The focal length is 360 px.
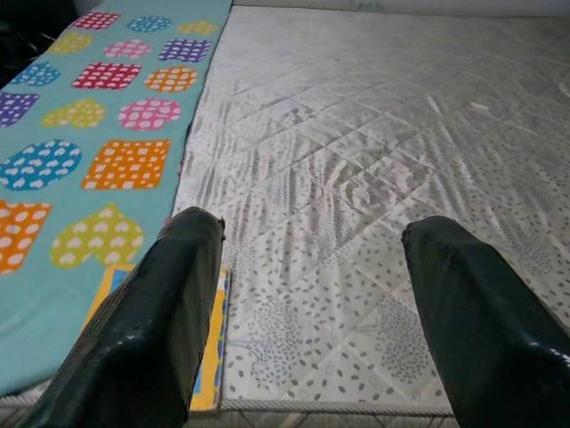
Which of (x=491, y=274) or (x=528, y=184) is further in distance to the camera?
(x=528, y=184)

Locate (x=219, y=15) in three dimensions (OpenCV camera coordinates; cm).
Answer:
(-20.3, -61.3, 114.0)

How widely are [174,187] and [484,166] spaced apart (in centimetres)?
55.2

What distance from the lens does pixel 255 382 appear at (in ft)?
1.271

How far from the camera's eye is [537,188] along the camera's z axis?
2.065ft

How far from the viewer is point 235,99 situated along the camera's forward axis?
31.49 inches

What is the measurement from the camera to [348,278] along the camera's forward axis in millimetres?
483

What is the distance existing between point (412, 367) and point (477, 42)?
3.494 feet

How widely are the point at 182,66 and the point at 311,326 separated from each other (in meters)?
0.730

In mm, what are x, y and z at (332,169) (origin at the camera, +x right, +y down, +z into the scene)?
(85, -73, 643)

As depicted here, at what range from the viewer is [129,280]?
0.216ft

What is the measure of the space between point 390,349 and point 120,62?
87.8 centimetres

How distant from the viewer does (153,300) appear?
0.199ft

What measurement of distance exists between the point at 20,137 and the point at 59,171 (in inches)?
5.61

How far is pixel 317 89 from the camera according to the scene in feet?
2.765

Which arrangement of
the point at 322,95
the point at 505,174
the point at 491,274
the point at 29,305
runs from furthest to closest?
1. the point at 322,95
2. the point at 505,174
3. the point at 29,305
4. the point at 491,274

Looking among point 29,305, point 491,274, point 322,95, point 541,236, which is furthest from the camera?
point 322,95

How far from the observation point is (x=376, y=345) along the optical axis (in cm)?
42.1

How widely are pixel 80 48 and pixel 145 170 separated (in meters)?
0.552

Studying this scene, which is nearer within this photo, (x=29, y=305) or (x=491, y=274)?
(x=491, y=274)

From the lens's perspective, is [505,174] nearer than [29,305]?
No

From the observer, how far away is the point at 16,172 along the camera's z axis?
1.976ft

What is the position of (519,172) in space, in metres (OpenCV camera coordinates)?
(0.425, -0.070, 0.658)
